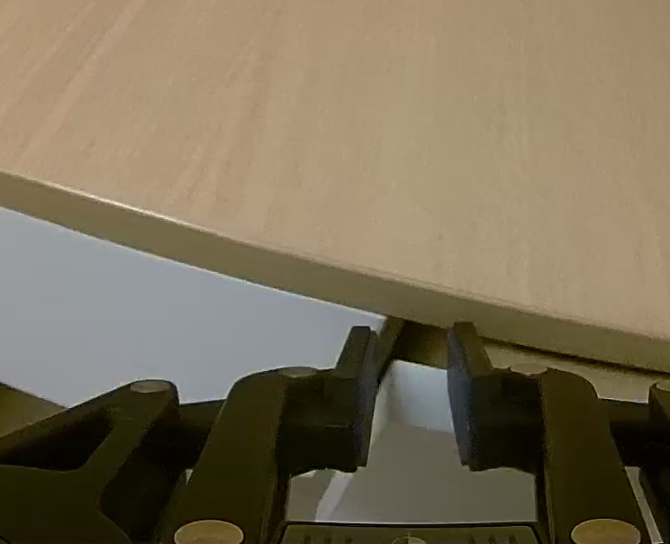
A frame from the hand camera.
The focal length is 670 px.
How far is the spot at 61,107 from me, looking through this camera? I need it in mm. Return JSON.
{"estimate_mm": 171}
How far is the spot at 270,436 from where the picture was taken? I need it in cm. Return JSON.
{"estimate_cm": 9}
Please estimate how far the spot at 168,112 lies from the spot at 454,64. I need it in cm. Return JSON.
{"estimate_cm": 9}
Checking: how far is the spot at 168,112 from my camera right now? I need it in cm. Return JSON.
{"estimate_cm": 18}
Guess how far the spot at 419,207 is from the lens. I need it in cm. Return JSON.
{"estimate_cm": 17}
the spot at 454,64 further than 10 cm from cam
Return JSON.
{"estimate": true}
